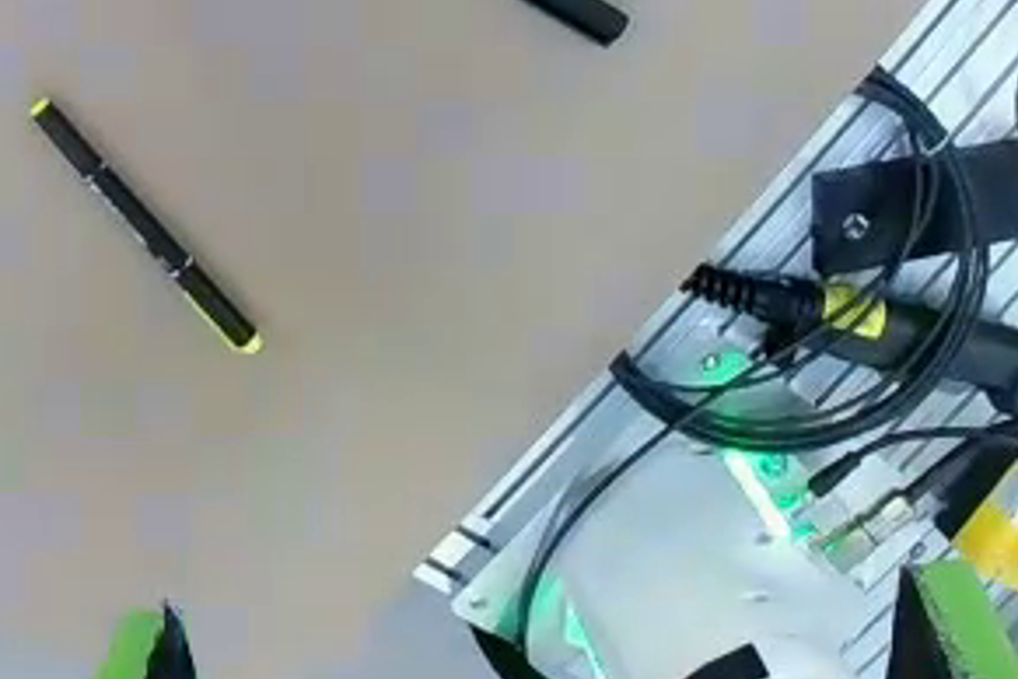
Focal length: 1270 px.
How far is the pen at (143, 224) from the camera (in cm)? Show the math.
Actual size ≈ 13.3 cm
Edges: (35, 104), (254, 349)
Size in the image = √((254 - 35)² + (349 - 104)²) = 329 px
Depth = focal length · actual size / size in the image = 1270 · 13.3 / 329 = 51.3 cm
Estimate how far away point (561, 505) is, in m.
0.749
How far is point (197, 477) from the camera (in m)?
0.542
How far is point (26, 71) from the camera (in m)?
0.458
